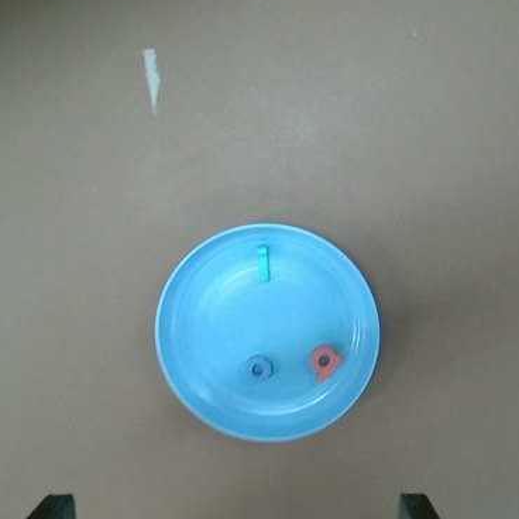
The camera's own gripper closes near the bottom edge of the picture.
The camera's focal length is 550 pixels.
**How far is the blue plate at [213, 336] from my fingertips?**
approx. 342 millimetres

